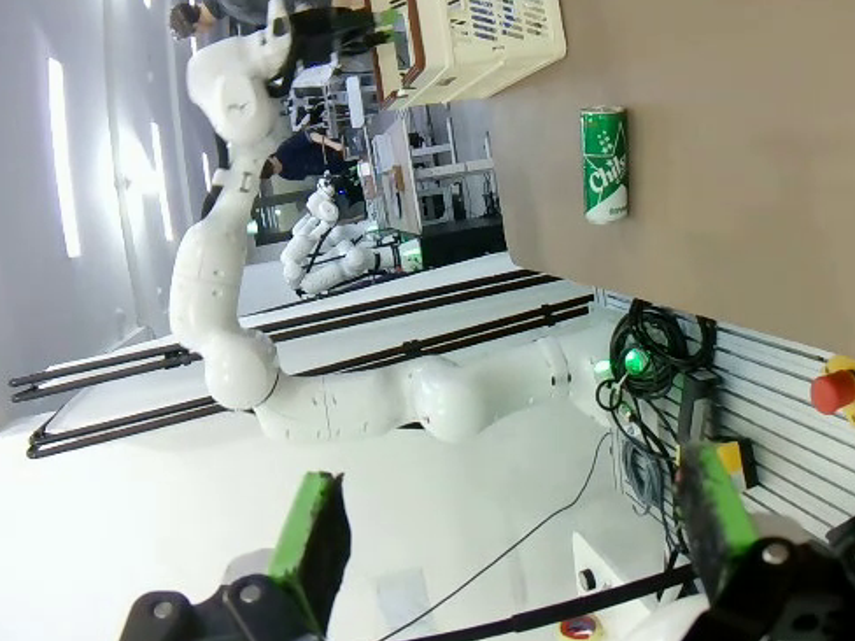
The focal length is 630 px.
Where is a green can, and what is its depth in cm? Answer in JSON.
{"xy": [600, 123], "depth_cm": 69.5}
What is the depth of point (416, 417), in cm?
98.8
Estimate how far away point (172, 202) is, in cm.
479.1
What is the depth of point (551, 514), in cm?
209.1
